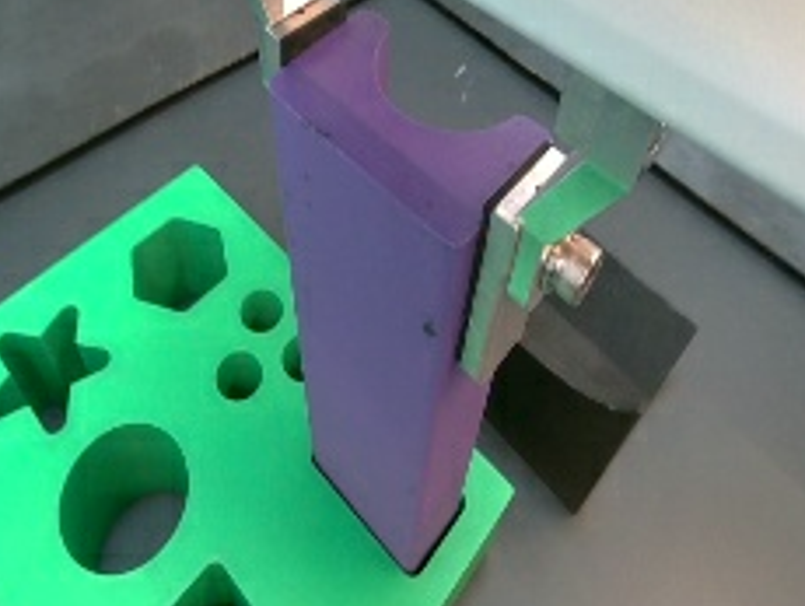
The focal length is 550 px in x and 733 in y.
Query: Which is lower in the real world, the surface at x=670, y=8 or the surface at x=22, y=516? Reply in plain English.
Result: It's the surface at x=22, y=516.
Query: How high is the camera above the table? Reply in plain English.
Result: The camera is at 26.3 cm.
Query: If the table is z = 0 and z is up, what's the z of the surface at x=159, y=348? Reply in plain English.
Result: Its height is 5.2 cm.
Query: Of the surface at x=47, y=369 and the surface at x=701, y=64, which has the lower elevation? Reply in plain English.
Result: The surface at x=47, y=369 is lower.
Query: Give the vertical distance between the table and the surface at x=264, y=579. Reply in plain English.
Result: It's 5.0 cm up.
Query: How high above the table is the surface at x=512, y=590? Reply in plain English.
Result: It's 0.0 cm up.
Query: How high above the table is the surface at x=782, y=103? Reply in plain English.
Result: It's 23.1 cm up.
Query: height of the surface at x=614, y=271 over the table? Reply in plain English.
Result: Its height is 2.7 cm.
